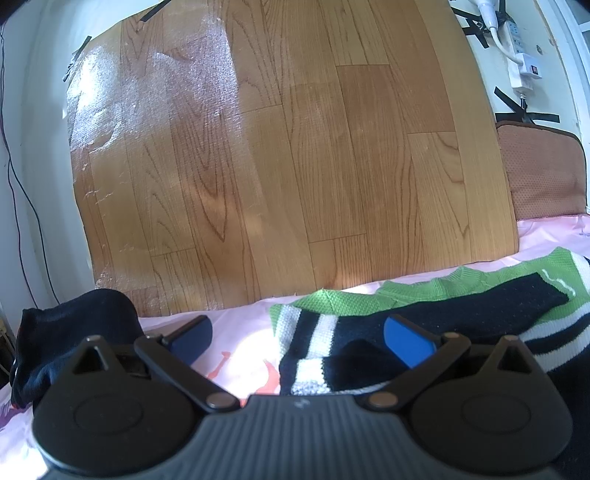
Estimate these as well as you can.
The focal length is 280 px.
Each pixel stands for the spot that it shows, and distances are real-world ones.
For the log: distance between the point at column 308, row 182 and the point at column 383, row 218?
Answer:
0.131 m
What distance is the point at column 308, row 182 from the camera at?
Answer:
0.409 m
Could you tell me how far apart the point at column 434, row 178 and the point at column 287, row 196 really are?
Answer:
0.240 m
